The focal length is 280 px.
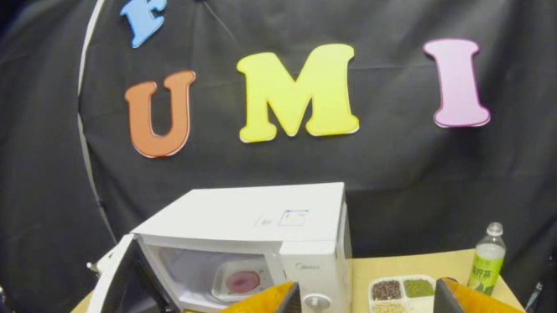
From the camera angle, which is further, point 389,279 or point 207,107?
point 207,107

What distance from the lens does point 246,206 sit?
0.540m

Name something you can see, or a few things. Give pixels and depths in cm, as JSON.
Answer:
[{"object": "microwave", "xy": [271, 242], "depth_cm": 38.7}, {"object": "food tray", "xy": [403, 297], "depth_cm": 45.0}]

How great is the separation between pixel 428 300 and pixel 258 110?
0.725 m

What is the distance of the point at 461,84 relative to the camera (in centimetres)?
58.5

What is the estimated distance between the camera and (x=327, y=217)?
1.441ft

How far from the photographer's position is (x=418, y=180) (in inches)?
26.39

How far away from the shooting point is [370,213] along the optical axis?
73.4cm

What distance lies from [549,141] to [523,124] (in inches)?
4.60

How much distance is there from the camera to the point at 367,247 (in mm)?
757

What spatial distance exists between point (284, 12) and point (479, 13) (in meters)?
0.589

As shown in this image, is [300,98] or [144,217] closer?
[300,98]

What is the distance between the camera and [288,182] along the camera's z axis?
80.7 centimetres

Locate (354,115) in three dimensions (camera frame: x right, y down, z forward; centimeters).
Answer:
(20.6, -13.3, 71.6)

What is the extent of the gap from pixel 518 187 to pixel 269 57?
2.920ft

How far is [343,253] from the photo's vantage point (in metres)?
0.426

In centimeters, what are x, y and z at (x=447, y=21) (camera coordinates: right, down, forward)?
(44.2, -47.3, 56.8)

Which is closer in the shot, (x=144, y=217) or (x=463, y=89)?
(x=463, y=89)
